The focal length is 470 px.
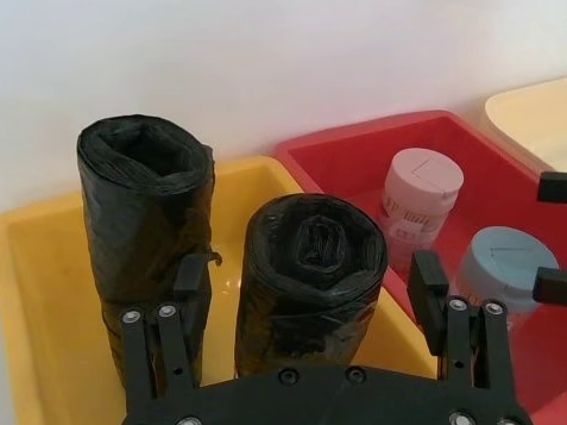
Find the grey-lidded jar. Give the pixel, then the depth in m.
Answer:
(508, 267), 0.265 m

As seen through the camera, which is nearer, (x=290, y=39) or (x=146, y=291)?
(x=146, y=291)

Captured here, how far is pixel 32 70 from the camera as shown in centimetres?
24.6

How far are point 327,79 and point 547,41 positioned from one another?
10.52 inches

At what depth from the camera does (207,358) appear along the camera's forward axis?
294 mm

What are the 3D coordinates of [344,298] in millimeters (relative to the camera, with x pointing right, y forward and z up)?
(17, 128, -24)

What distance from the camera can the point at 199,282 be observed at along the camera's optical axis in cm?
15.3

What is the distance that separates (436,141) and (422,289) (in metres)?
0.318

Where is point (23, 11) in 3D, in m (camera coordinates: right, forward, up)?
(-0.124, 0.228, 0.096)

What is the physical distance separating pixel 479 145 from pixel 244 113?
0.213 metres

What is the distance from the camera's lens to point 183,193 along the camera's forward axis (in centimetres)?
16.3

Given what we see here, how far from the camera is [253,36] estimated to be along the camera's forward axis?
292 mm

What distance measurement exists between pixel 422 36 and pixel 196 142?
25.7 cm

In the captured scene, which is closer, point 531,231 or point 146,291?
point 146,291

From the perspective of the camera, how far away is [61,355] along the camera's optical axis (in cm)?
28.8

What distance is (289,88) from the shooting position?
0.333m

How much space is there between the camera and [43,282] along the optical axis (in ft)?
0.970

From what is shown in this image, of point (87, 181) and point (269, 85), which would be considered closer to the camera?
point (87, 181)
